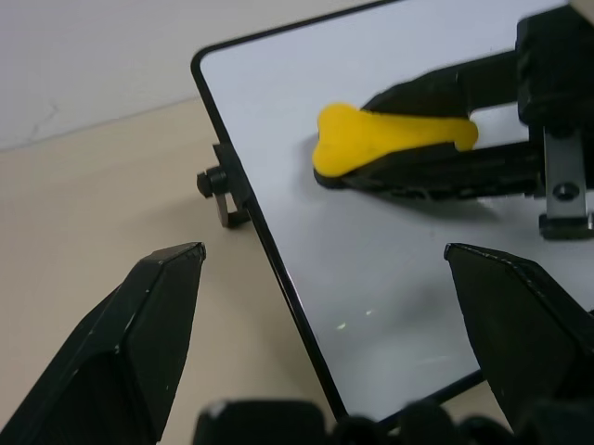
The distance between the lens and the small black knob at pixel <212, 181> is 171 mm.
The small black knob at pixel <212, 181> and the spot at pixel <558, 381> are 146 mm apart.
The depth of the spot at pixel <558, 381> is 63 mm.
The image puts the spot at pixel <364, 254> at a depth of 155 mm.
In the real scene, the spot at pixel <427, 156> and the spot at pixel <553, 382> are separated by 88 mm, point to point.
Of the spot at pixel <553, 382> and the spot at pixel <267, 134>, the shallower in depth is the spot at pixel <553, 382>.
